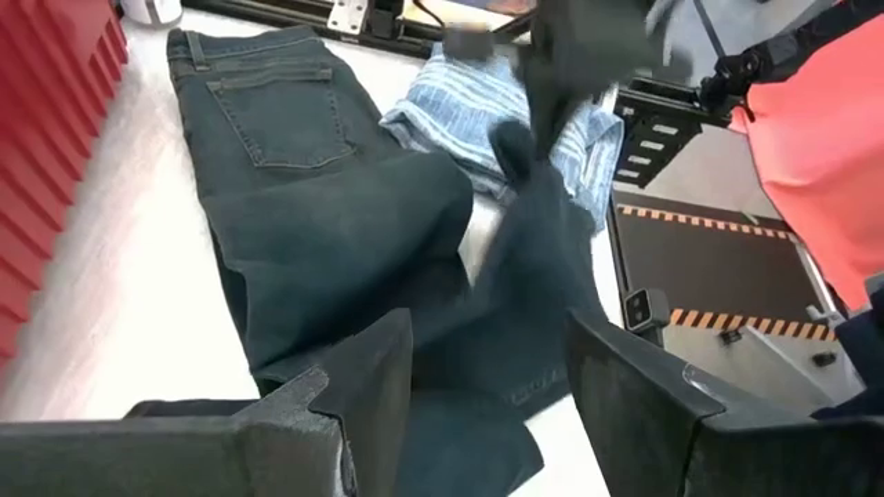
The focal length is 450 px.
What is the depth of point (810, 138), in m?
2.375
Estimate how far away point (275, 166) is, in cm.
52.5
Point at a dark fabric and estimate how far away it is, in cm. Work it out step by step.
Position in the image: (339, 209)
Edge pixels: (207, 215), (433, 154)
Apparent size = √((433 - 207)² + (215 - 154)²) = 234 px
Real size ≈ 24.5 cm
Depth = focal length × real size / apparent size = 450 × 24.5 / 234 = 47.1 cm
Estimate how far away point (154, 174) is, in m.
0.509
